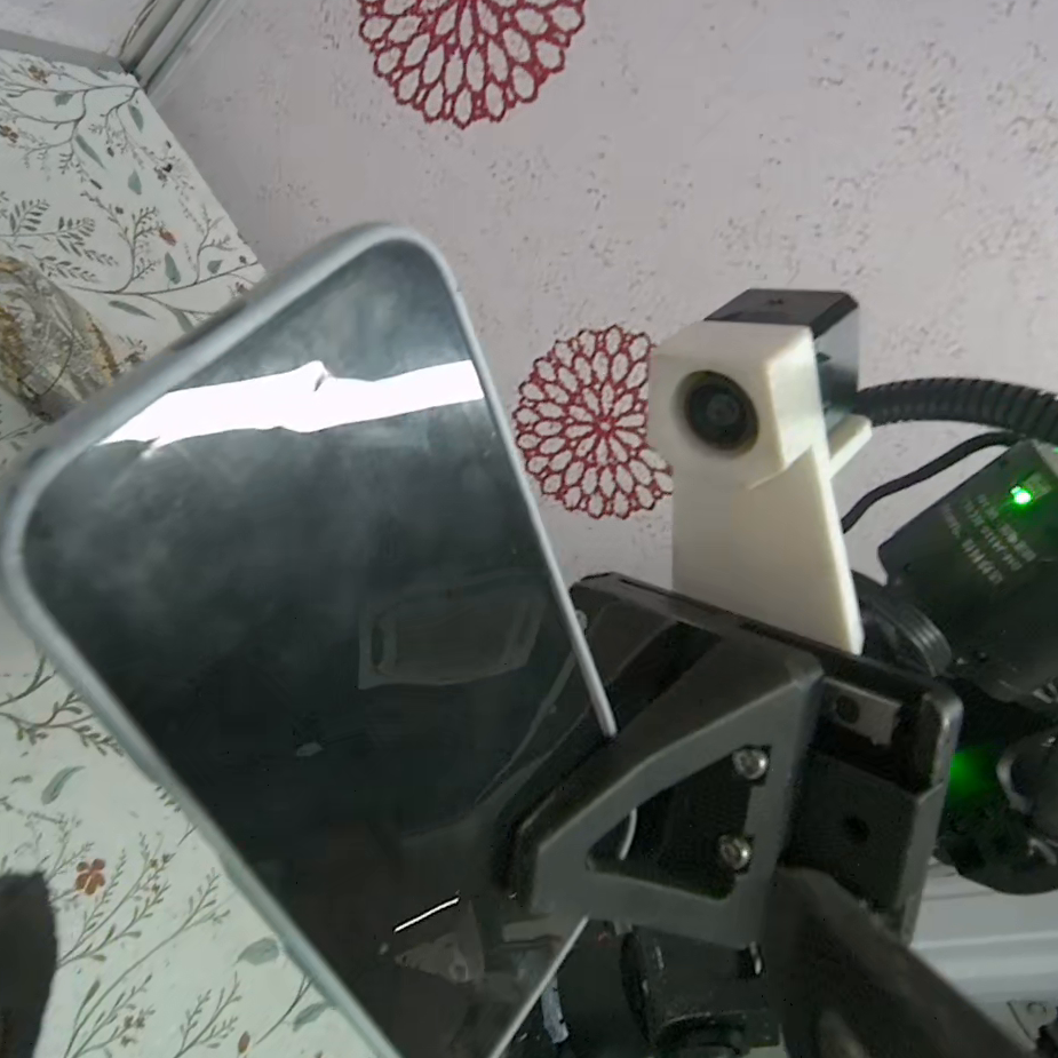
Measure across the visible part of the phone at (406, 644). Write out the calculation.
Actual size ≈ 6.6 cm
Edges: (187, 812), (544, 539)
Size in the image = √((544 - 187)² + (812 - 539)²) = 449 px
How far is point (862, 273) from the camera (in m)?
0.605
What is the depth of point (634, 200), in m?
0.649
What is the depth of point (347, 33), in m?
0.692
